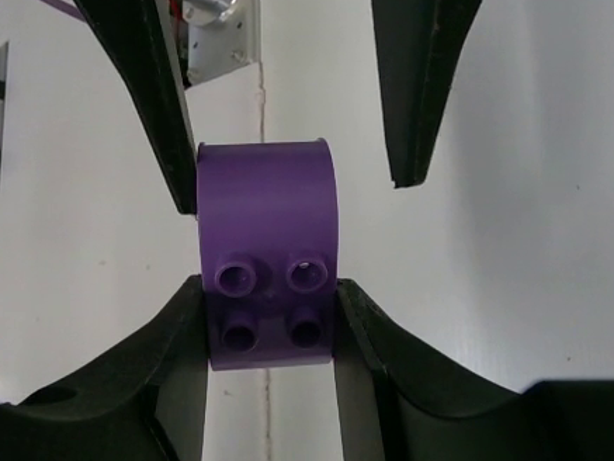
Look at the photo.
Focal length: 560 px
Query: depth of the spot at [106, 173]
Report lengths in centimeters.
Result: 61.3
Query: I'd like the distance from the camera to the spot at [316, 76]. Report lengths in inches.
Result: 17.6
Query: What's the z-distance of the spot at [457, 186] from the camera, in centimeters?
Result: 36.8
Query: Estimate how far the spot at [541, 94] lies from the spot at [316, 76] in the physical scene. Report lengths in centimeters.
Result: 17.8
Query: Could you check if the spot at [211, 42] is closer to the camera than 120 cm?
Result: Yes.
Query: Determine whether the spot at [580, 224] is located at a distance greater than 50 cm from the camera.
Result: No.
